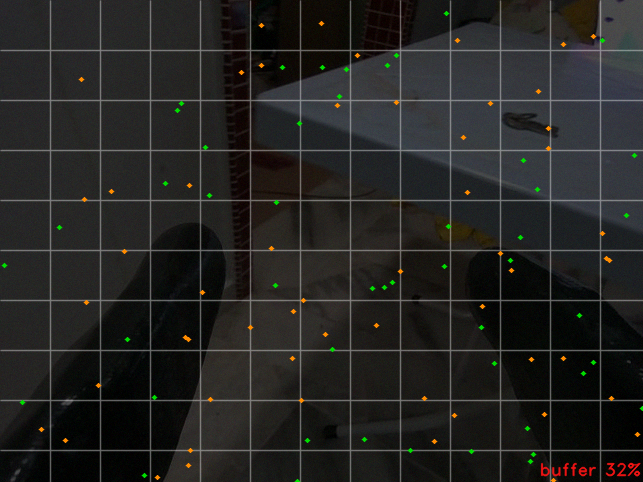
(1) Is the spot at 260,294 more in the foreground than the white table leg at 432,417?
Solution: Nope
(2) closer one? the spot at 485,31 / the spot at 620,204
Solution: The spot at 620,204
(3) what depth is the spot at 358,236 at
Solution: 56.6 inches
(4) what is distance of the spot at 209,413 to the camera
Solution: 35.0 inches
